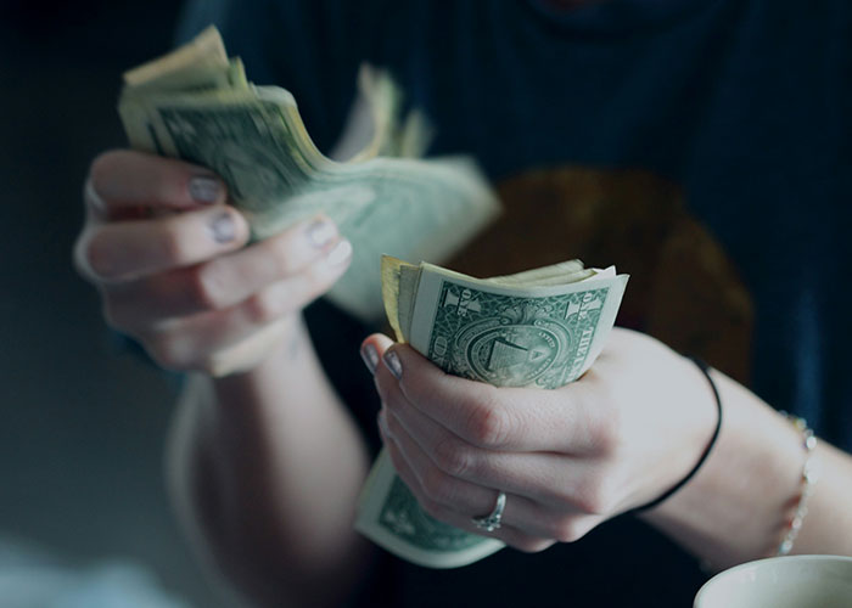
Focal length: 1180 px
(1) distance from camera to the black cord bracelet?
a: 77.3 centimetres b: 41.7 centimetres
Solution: b
